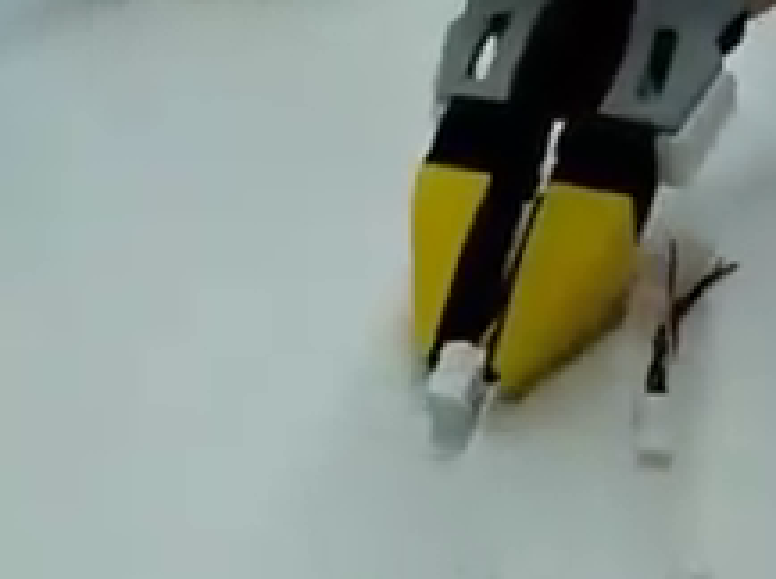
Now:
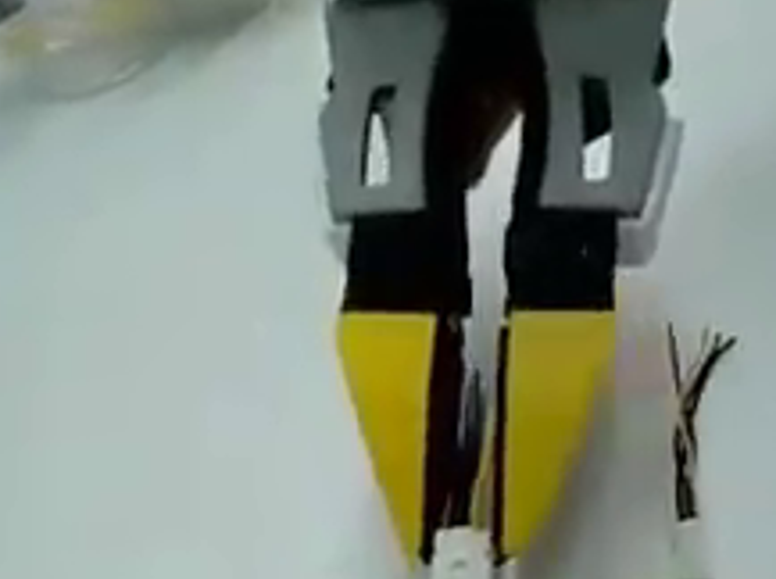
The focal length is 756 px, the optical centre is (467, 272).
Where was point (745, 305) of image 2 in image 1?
[753, 247]
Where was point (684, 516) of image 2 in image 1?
[653, 391]
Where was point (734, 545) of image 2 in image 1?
[707, 445]
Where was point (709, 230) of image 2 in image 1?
[732, 185]
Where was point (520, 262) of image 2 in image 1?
moved
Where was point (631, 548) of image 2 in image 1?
[591, 413]
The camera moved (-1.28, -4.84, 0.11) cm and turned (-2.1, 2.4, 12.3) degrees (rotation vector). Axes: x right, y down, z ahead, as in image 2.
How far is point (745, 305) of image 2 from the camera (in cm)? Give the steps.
In image 1: (753, 247)
Lens distortion: too large to triangulate
Depth by eye ≈ 24.7 cm
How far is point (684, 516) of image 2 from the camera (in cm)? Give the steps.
In image 1: (653, 391)
Lens distortion: too large to triangulate
Depth by eye ≈ 18.1 cm
